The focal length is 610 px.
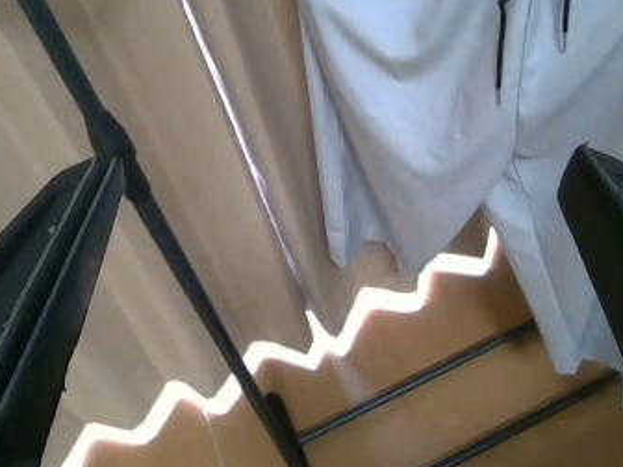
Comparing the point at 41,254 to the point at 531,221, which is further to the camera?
the point at 531,221

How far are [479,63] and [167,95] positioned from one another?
0.419m

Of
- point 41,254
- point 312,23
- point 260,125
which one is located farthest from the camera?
point 260,125

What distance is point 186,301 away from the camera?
3.368 ft

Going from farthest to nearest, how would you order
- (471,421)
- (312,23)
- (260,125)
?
(471,421) → (260,125) → (312,23)

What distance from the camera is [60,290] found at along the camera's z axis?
113 millimetres

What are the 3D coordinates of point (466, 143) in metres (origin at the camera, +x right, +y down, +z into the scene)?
(0.179, -0.106, 0.706)

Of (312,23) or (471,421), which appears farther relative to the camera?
(471,421)

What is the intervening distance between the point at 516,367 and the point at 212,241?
24.10 inches

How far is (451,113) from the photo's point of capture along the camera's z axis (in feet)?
2.252

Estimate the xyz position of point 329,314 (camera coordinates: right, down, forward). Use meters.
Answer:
(0.033, 0.160, 1.225)

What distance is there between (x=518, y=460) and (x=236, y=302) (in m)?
0.565

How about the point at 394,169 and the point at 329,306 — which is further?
the point at 329,306

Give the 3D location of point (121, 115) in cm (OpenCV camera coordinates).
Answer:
(-26.7, -16.5, 82.8)

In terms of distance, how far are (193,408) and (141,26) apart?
31.94 inches

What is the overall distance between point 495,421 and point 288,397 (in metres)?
0.391

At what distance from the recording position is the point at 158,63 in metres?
0.778

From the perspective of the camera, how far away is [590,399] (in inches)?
42.72

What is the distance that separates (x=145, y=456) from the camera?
1213 mm

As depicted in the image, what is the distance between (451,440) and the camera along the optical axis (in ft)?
3.588

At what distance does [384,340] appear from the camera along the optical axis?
1249 millimetres

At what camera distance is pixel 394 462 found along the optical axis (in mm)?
1089

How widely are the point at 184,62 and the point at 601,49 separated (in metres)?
0.499
